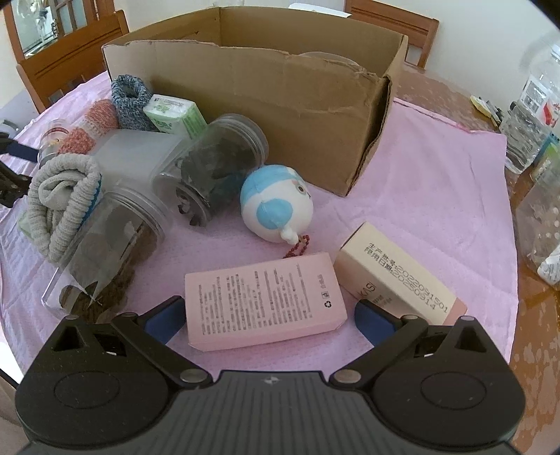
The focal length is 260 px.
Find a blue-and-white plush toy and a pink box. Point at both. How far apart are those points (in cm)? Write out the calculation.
Blue-and-white plush toy: pixel (276, 207), depth ≈ 14.3 cm
Pink box: pixel (264, 300), depth ≈ 12.6 cm
Gap across the image ≈ 4.8 cm
Depth gap = 14.3 − 12.6 = 1.7 cm
Total distance = √(gap across the image² + depth gap²) = √(4.8² + 1.7²) = 5.1 cm
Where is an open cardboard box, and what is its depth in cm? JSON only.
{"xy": [280, 98], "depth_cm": 15.1}
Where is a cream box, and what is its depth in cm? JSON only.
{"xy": [399, 284], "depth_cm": 11.7}
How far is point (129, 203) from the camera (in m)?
0.136
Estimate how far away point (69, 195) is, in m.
0.123
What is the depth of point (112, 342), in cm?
7.5
